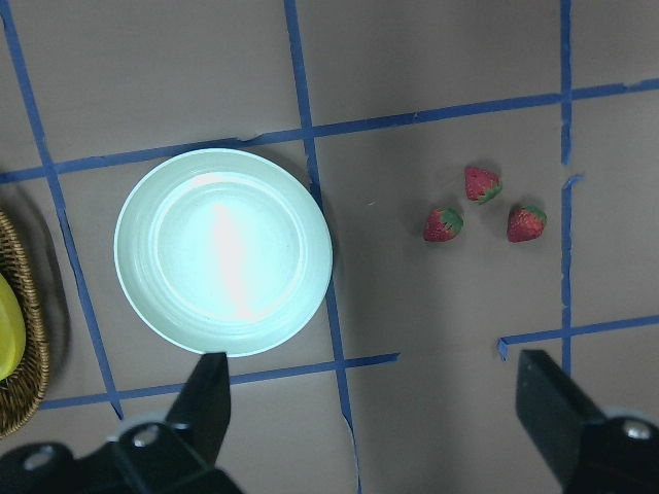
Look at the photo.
[request] Is it the point at [218, 70] or the point at [635, 365] that's closer to the camera?
[reply] The point at [218, 70].
[request] Does the point at [170, 268] fall at a range of less than 100 centimetres from the camera? Reply YES or NO.
[reply] YES.
[request] Please report the distance between the lens and the point at [326, 395]. (Unit: cm) A rough figure will do. Don't use digits.
[reply] Fifty-one centimetres.
[request] Estimate depth: the point at [588, 316]. (Unit: cm) A rough figure will do. Don't use digits.
[reply] Fifty centimetres.
[request] Quick check: how far is the point at [352, 197] from the point at [588, 316]? (Unit: cm) A rough figure will do. Don't use digits.
[reply] Twenty-eight centimetres.
